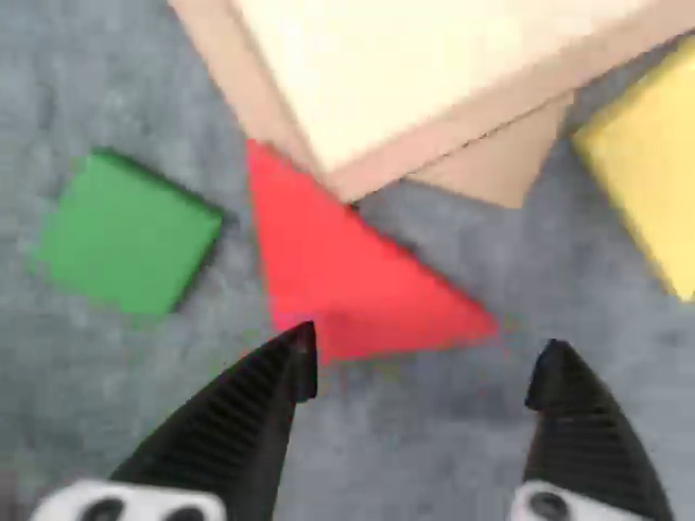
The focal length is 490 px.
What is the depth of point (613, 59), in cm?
12.5
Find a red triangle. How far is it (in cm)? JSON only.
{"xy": [373, 303], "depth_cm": 13.7}
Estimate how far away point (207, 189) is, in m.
0.130
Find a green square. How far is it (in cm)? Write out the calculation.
Location: (126, 239)
Opposite edges: (94, 300), (159, 178)
Size in the image = √((159 - 94)² + (300 - 178)²) = 138 px
True size ≈ 3.6 cm
Depth = focal length × true size / size in the image = 490 × 3.6 / 138 = 12.8 cm
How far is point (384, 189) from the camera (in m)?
0.137
